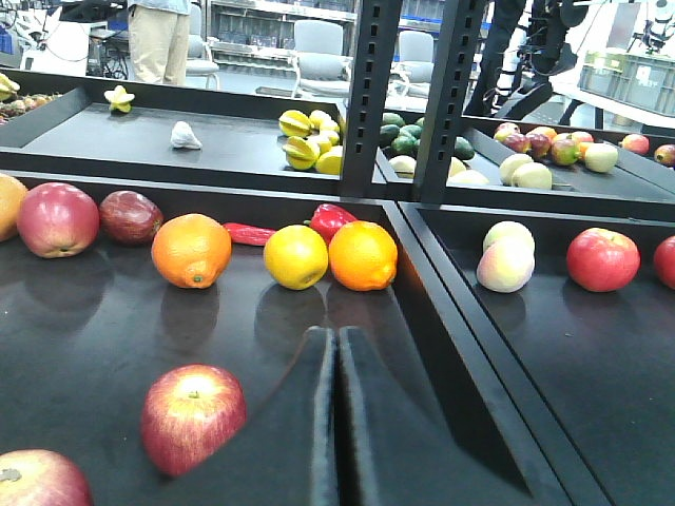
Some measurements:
Does the spot at x=338, y=385 or the spot at x=519, y=407 sit farther from the camera? Answer: the spot at x=519, y=407
Does the spot at x=206, y=323 or the spot at x=236, y=202 sit farther from the camera? Answer: the spot at x=236, y=202
Does the spot at x=47, y=330 or the spot at x=402, y=232 sit farther from the camera? Answer: the spot at x=402, y=232
